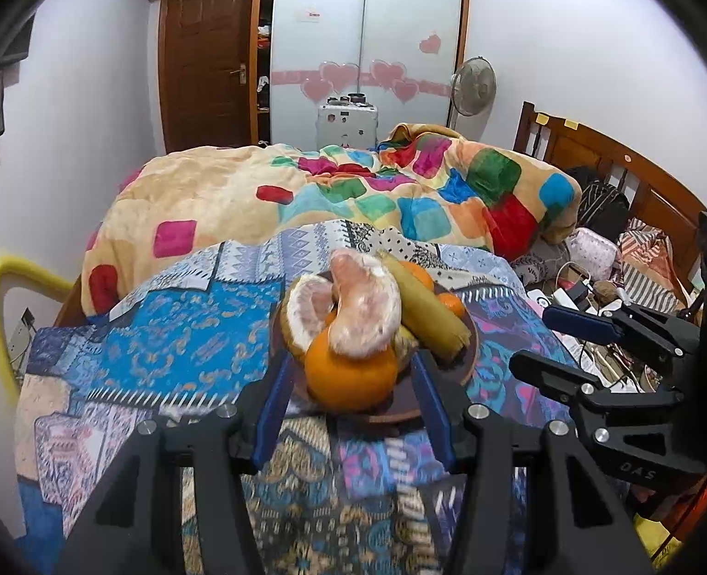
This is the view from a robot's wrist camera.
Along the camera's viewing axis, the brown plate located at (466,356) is 23.5 cm out.
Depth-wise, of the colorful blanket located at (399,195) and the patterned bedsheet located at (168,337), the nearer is the patterned bedsheet.
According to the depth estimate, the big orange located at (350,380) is 17.4 cm from the camera.
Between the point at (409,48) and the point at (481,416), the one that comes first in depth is the point at (481,416).
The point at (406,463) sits 17.8 cm from the camera.
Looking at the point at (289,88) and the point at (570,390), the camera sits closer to the point at (570,390).
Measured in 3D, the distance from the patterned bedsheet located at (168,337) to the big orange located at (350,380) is 20.7 cm.
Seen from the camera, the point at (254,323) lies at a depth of 27.7 cm.
